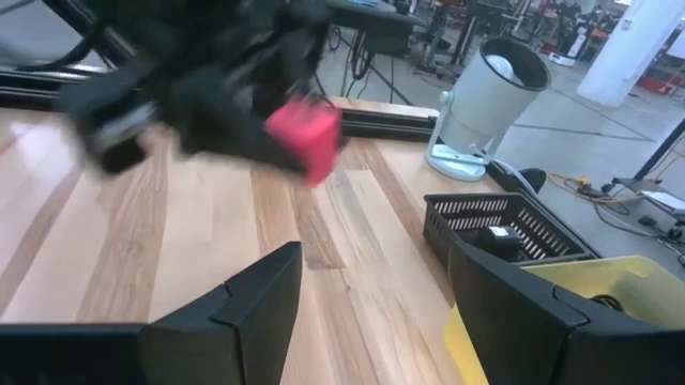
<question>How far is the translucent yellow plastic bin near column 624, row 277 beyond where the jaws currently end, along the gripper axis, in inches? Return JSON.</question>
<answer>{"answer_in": 8.8}</answer>
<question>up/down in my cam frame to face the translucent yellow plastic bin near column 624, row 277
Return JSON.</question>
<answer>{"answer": "down"}</answer>
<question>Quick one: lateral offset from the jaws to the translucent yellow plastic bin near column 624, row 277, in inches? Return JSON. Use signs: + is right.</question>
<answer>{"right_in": 11.5}</answer>
